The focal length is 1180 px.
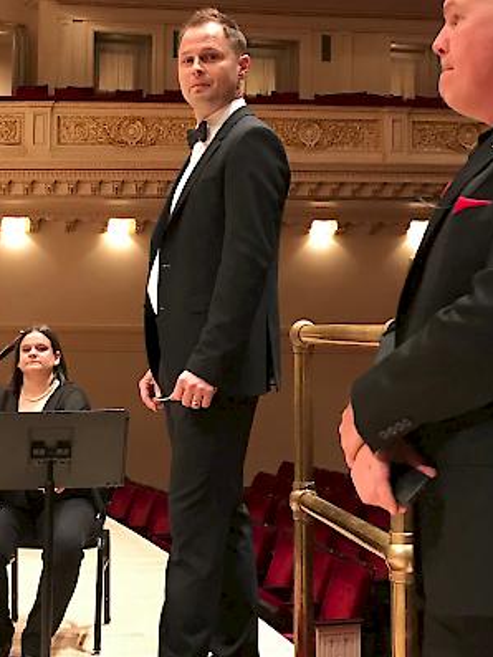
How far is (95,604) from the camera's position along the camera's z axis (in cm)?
529

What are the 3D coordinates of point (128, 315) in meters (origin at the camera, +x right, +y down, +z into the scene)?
(-1.30, -0.15, 12.99)

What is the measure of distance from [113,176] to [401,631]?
1021cm

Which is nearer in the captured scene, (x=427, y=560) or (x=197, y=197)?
(x=427, y=560)

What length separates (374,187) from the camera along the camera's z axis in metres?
12.7

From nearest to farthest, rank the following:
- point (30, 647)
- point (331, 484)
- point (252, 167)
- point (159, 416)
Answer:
1. point (252, 167)
2. point (30, 647)
3. point (331, 484)
4. point (159, 416)

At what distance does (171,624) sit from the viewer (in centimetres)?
248

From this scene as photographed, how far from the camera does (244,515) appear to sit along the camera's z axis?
2.66 m

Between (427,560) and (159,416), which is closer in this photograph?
(427,560)

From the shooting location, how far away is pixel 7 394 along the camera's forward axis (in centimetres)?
496

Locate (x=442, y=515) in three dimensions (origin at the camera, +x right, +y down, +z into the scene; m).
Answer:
(0.23, 0.22, 1.41)

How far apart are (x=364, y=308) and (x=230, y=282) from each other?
36.5 feet

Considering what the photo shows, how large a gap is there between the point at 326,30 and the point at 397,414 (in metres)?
13.8

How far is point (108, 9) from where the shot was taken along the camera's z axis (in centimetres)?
1410

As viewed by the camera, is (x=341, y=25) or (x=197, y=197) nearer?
(x=197, y=197)

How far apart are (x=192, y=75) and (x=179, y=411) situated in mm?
727

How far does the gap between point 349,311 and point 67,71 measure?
14.3 feet

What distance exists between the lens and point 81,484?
4.48 meters

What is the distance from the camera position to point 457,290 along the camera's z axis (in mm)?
1444

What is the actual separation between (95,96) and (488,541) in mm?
11507

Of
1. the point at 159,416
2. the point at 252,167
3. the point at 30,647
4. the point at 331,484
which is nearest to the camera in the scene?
the point at 252,167

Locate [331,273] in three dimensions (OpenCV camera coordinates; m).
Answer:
(0.96, -0.62, 13.39)

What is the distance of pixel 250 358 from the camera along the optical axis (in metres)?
2.50
